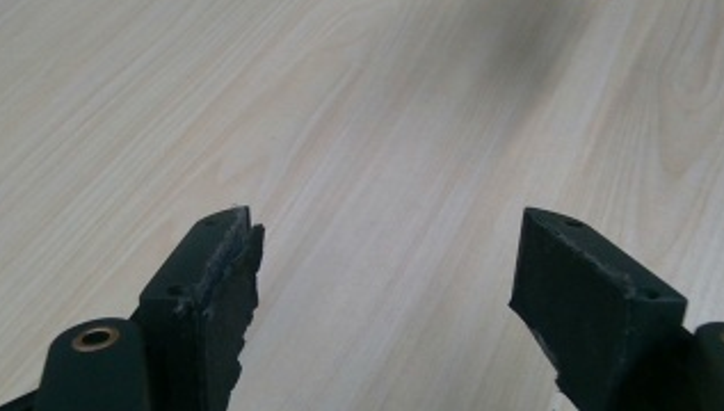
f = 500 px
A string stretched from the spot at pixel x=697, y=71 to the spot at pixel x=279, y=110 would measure 0.20m.
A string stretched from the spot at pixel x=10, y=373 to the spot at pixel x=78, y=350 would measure 0.18m.
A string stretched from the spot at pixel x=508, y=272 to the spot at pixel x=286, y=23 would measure 0.21m.
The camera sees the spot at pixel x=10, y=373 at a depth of 0.20m.
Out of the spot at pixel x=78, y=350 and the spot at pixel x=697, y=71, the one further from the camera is the spot at pixel x=697, y=71.
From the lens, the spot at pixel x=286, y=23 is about 0.31m away.
